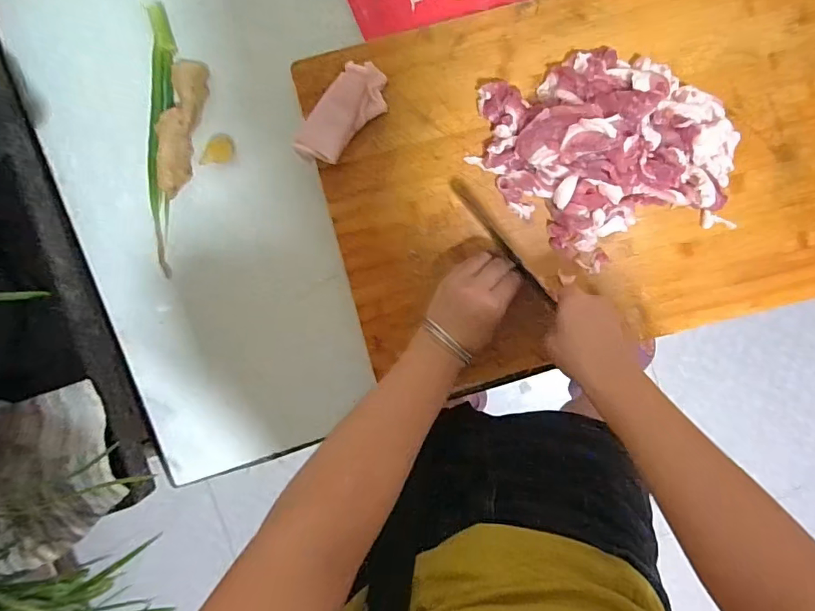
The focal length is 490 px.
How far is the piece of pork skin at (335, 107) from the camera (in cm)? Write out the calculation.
Endpoints: (380, 69), (309, 158)
Physical size ≈ 11.3 cm
Size in pixels = √((380 - 309)² + (158 - 69)²) = 114 px
Distance = focal length · physical size / size in pixels = 490 · 11.3 / 114 = 48.6 cm
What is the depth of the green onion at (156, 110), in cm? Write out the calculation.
Endpoints: (161, 3), (163, 271)
Physical size ≈ 28.4 cm
Size in pixels = √((163 - 161)² + (271 - 3)²) = 268 px
Distance = focal length · physical size / size in pixels = 490 · 28.4 / 268 = 51.9 cm
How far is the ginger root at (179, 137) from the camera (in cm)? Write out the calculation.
Endpoints: (195, 60), (166, 198)
Physical size ≈ 14.8 cm
Size in pixels = √((195 - 166)² + (198 - 60)²) = 141 px
Distance = focal length · physical size / size in pixels = 490 · 14.8 / 141 = 51.4 cm
